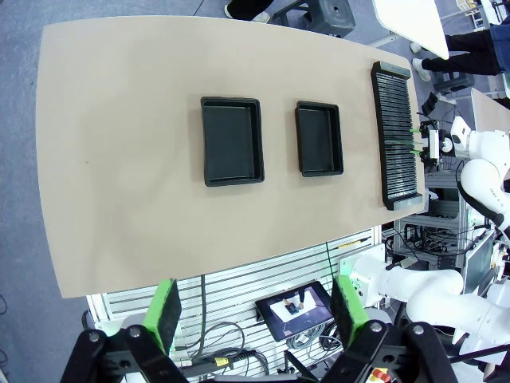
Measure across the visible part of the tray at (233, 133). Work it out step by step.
Actual span ≈ 12.8 cm
Edges: (204, 141), (260, 139)
Span in pixels = sqrt((260 - 204)^2 + (141 - 139)^2) = 56 px
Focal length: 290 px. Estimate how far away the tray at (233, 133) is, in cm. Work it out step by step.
Distance from the camera = focal length * actual span / span in pixels = 290 * 12.8 / 56 = 66.3 cm
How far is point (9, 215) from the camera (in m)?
1.044
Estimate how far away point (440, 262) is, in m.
1.689
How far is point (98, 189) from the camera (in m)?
0.518
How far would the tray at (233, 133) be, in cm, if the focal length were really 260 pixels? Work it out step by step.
Distance from the camera = focal length * actual span / span in pixels = 260 * 12.8 / 56 = 59.4 cm
